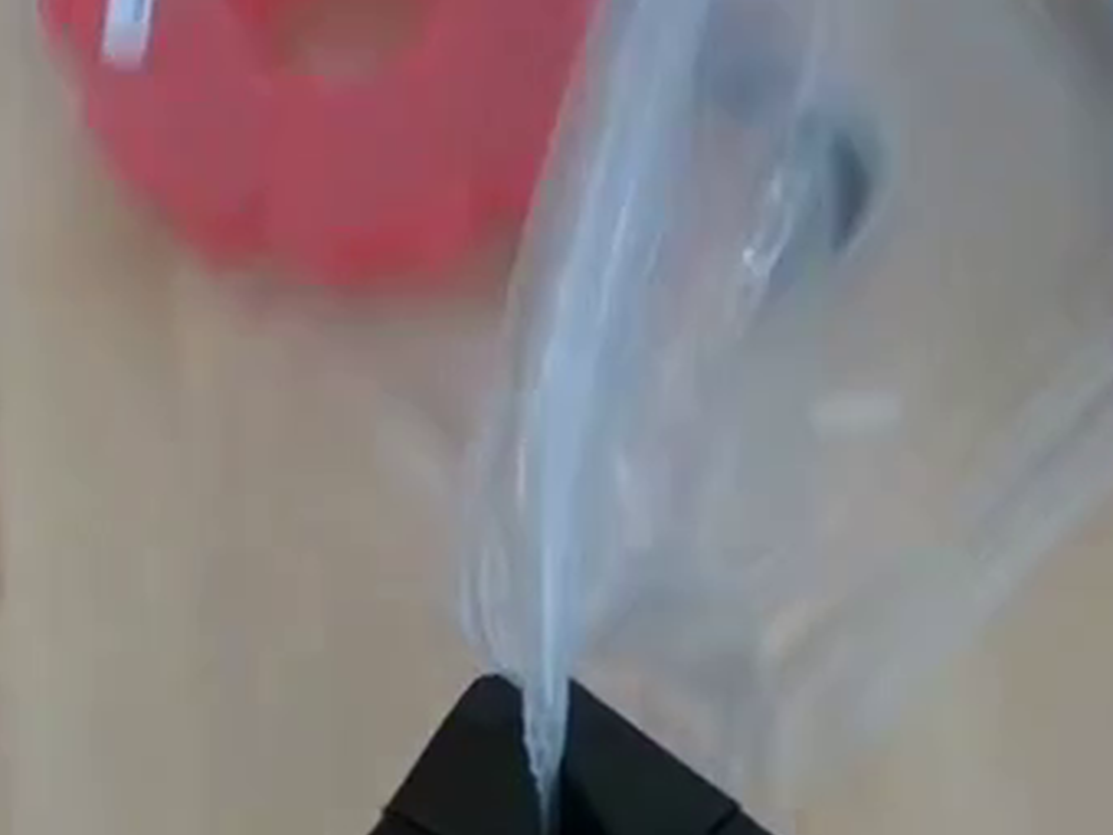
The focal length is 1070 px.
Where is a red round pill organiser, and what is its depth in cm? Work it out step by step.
Location: (338, 171)
Endpoints: (93, 127), (551, 127)
Apparent size = 551 - 93 = 458 px
True size ≈ 9.5 cm
Distance = focal length * true size / apparent size = 1070 * 9.5 / 458 = 22.2 cm
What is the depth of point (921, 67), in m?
0.251
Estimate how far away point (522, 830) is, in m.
0.074
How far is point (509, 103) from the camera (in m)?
0.216
